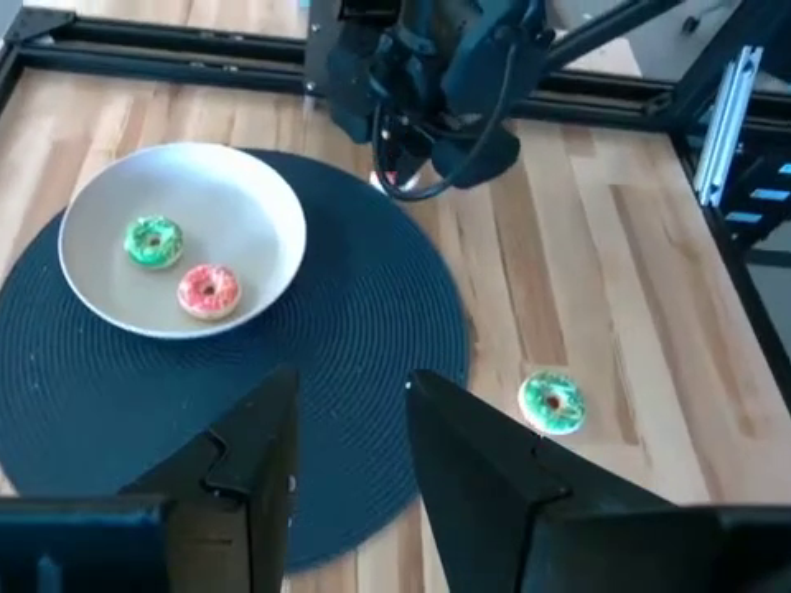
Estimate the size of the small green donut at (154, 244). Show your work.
Real size: about 4.6 cm
Edge pixels: (124, 242), (182, 242)
Size in pixels = 182 - 124 = 58 px
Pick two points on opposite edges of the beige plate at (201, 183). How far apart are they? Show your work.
Real size: about 19.7 cm
Edge pixels: (60, 241), (305, 241)
Size in pixels = 305 - 60 = 245 px
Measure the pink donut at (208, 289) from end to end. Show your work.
Real size: about 4.9 cm
Edge pixels: (177, 292), (239, 292)
Size in pixels = 239 - 177 = 62 px
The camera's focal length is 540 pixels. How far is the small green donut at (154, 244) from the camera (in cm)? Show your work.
Distance = focal length * real size / size in pixels = 540 * 4.6 / 58 = 42.8 cm
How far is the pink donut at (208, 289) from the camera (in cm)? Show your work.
Distance = focal length * real size / size in pixels = 540 * 4.9 / 62 = 42.7 cm
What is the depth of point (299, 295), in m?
0.452
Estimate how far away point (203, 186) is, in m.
0.484
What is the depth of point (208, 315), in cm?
41.2
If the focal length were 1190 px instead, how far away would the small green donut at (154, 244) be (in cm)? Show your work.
Distance = focal length * real size / size in pixels = 1190 * 4.6 / 58 = 94.4 cm
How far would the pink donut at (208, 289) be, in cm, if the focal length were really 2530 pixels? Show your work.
Distance = focal length * real size / size in pixels = 2530 * 4.9 / 62 = 200.0 cm
